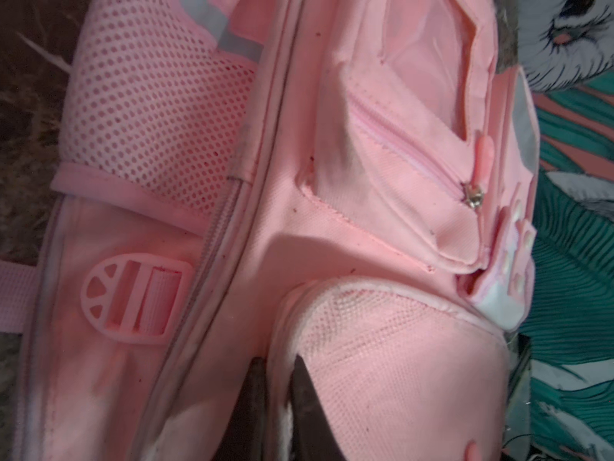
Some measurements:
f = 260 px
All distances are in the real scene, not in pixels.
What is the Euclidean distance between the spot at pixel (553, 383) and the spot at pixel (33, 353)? 91.8 cm
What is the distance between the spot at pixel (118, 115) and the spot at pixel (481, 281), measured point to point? 21.4 cm
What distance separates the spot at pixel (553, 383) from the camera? 66.9 cm
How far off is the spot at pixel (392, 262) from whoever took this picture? 12.8 cm
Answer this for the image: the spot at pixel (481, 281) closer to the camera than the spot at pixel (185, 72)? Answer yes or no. no
